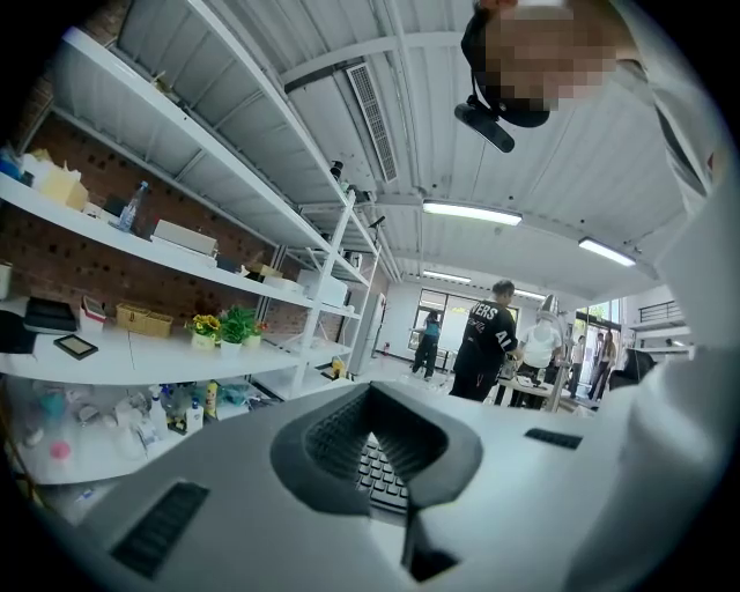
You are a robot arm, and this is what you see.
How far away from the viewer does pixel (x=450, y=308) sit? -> Depth: 5.73 m.
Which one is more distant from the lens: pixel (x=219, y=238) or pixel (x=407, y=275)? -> Pixel (x=407, y=275), I'd say.
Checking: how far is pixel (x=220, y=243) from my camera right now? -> About 1.01 m from the camera.
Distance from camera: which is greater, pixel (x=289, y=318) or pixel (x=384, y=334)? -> I'd go with pixel (x=384, y=334).
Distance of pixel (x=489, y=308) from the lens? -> Estimated at 1.43 m.
